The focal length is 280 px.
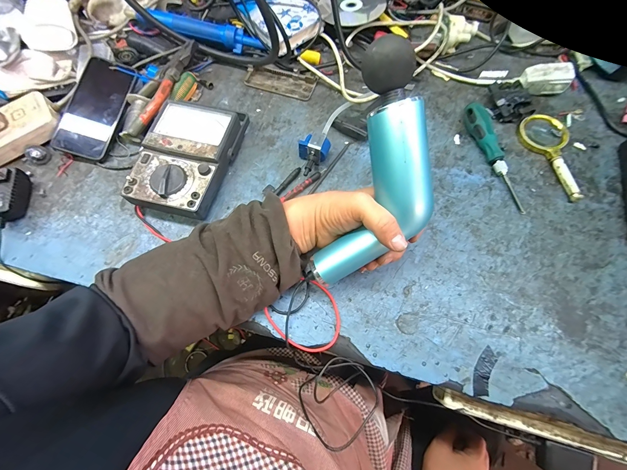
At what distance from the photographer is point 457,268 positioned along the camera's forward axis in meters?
0.367

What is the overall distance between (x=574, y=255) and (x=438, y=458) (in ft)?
1.298

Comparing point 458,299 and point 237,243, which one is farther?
point 458,299

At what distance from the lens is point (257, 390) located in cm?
32.5

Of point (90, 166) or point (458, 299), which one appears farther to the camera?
point (90, 166)

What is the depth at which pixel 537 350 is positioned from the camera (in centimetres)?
32.9

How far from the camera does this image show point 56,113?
440 millimetres

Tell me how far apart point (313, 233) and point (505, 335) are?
26.2 cm

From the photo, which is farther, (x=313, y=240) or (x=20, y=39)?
(x=20, y=39)

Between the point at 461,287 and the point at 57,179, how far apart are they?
0.604 metres

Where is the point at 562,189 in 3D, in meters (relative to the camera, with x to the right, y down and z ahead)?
(0.362, -0.066, 0.407)

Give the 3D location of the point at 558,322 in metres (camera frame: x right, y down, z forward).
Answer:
(0.297, 0.107, 0.340)

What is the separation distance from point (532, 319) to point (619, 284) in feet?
0.427

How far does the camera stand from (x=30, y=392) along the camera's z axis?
7.21 inches

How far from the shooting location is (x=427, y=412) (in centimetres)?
53.3

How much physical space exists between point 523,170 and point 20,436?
0.591 metres

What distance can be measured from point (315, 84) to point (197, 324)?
426 millimetres

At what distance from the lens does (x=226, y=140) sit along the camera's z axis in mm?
398

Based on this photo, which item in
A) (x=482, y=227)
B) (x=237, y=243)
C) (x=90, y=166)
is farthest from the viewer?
(x=90, y=166)

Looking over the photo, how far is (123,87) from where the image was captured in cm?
44.3

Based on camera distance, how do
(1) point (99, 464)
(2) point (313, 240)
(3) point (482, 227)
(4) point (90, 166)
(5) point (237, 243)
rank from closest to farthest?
(1) point (99, 464), (5) point (237, 243), (2) point (313, 240), (3) point (482, 227), (4) point (90, 166)

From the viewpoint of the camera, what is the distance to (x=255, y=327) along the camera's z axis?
0.346 meters

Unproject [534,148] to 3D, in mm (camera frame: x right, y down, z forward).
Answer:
(342, -134, 432)
